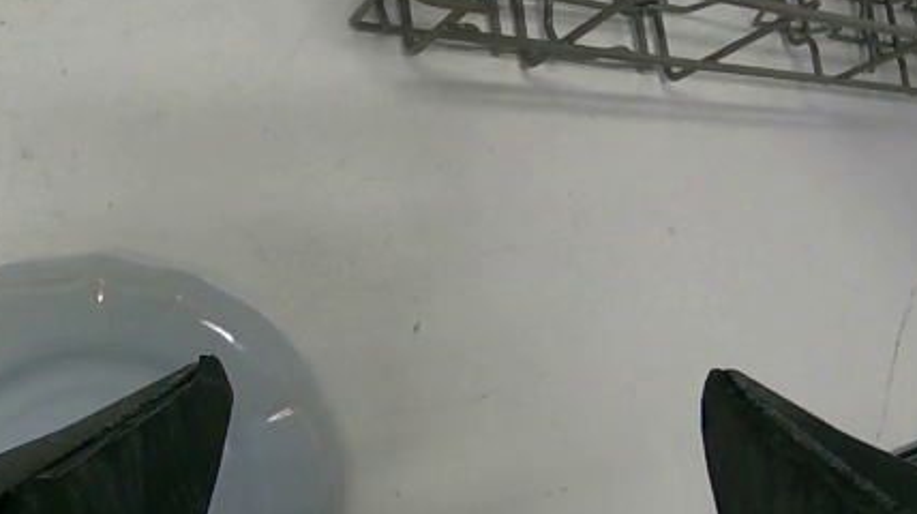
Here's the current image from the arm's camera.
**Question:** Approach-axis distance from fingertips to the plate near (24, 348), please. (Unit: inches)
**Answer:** approximately 2.4 inches

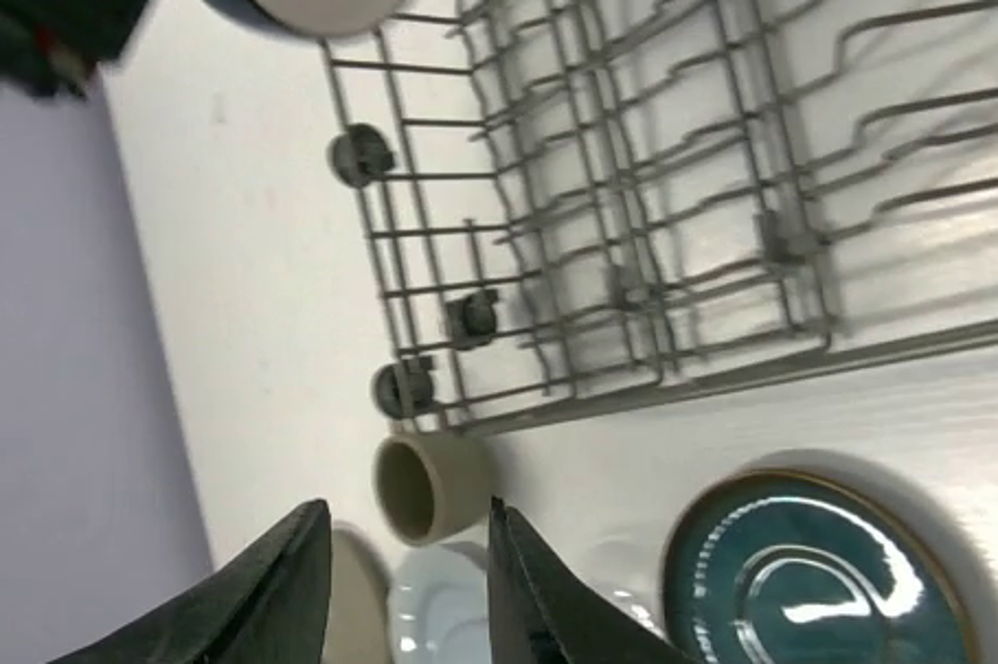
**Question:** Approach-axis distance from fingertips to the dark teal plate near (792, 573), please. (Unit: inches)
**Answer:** approximately 4.1 inches

